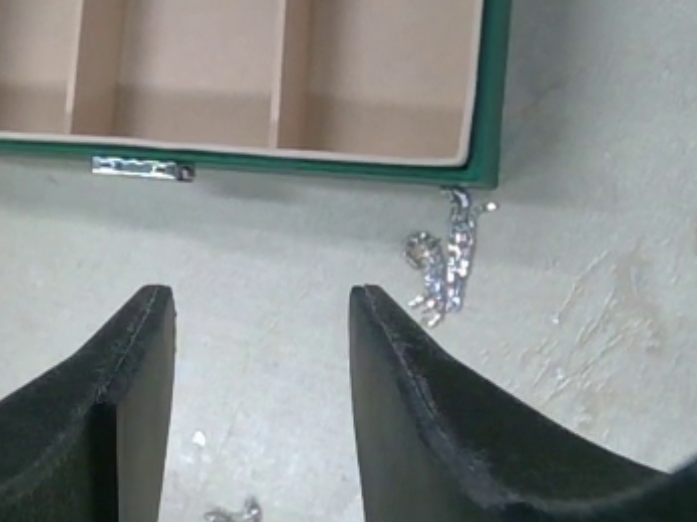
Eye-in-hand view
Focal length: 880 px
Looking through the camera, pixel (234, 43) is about 0.333 metres away.
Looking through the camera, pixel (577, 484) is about 0.072 metres away.
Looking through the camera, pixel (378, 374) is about 0.109 metres away.
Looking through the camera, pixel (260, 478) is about 0.341 metres away.
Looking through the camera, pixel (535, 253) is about 0.313 metres away.
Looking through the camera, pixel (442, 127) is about 0.314 metres away.
